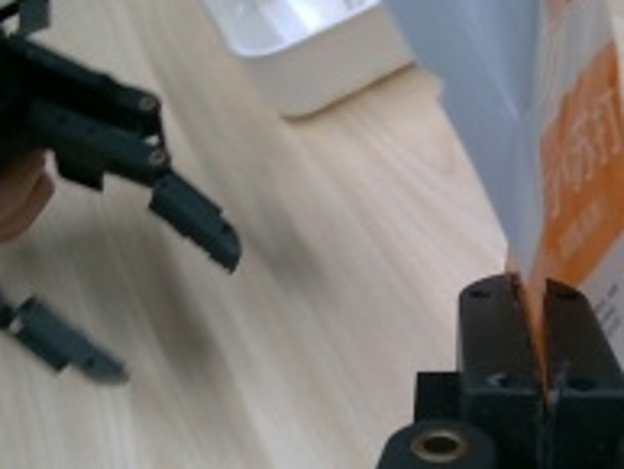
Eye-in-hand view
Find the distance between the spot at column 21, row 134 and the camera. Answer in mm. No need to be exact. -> Roughly 272 millimetres.
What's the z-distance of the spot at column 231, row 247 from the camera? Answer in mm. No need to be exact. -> Roughly 270 millimetres.
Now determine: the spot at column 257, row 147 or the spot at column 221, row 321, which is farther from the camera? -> The spot at column 257, row 147.
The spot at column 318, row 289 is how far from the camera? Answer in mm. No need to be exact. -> Roughly 312 millimetres.
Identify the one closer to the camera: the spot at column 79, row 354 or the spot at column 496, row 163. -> The spot at column 496, row 163.
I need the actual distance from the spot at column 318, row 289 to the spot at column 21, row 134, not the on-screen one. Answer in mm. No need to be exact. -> Roughly 125 millimetres.
